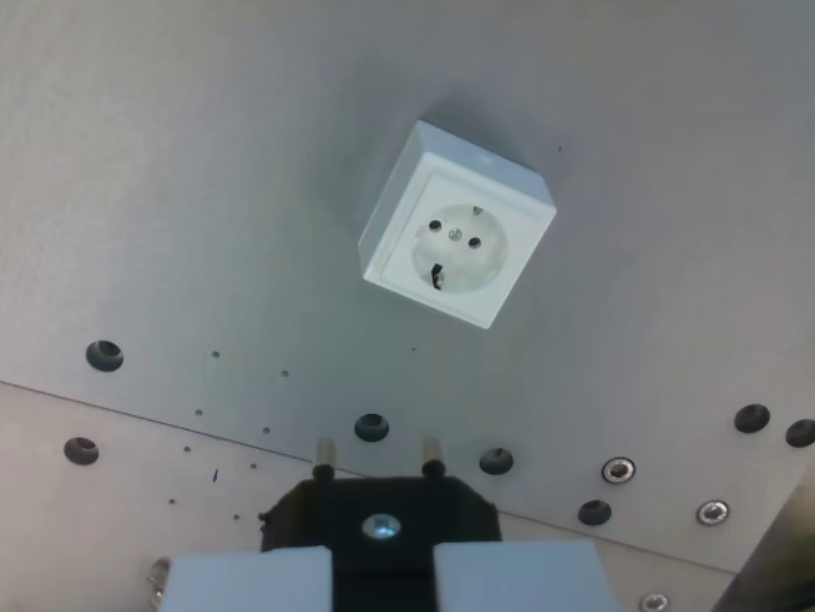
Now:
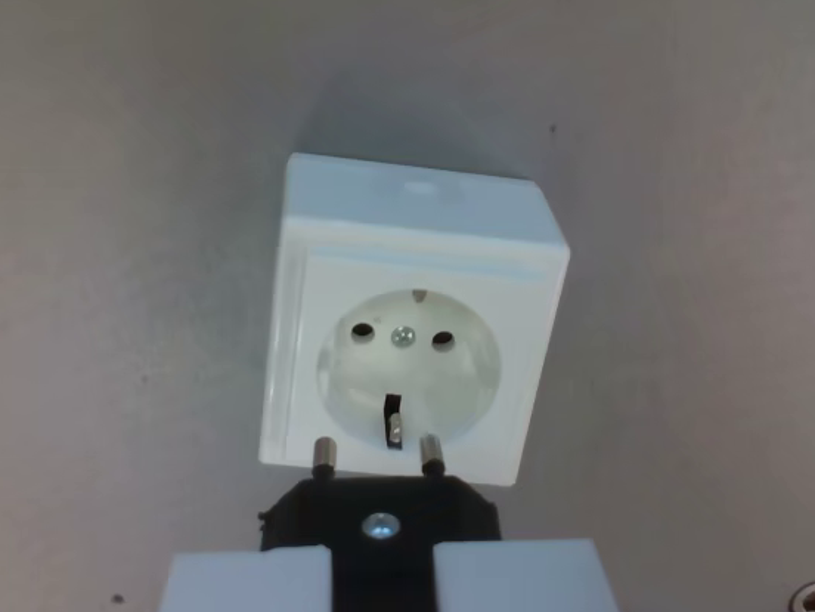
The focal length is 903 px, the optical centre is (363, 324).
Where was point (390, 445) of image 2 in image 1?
[435, 287]
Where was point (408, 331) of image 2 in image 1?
[458, 232]
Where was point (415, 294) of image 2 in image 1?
[475, 210]
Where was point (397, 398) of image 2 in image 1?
[440, 267]
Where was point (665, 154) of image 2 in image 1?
[612, 181]
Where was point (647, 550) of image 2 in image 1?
[534, 411]
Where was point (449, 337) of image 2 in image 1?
[478, 241]
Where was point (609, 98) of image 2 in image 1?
[593, 142]
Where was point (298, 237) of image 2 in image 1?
[429, 163]
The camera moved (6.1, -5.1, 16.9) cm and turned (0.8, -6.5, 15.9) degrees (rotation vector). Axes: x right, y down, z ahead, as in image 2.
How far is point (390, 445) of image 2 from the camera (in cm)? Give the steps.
Same point in image 1: (435, 287)
Lens distortion: small
Corrected for the turn = (435, 287) rotated by (-0.8, 6.5, -15.9) degrees = (527, 266)
Disparity in y = 266 - 445 = -179 px
Pixels from centre = 266 - 324 = -58 px
Depth = (focal length · move down - pixels from centre · move ahead) / disparity = (903 · (-5.1) - (-58) · 16.9) / (-179) = (-4605.3 - (-980.2)) / (-179) = -3625.1 / (-179) = 20.3 cm
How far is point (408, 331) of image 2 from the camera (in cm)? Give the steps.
Same point in image 1: (458, 232)
Lens distortion: small
Corrected for the turn = (458, 232) rotated by (-0.8, 6.5, -15.9) degrees = (534, 206)
Disparity in x = 534 - 408 = 126 px
Pixels from centre = 534 - 363 = 171 px
Depth = (focal length · move right - pixels from centre · move ahead) / disparity = (903 · 6.1 - 171 · 16.9) / 126 = (5508.3 - 2889.9) / 126 = 2618.4 / 126 = 20.8 cm
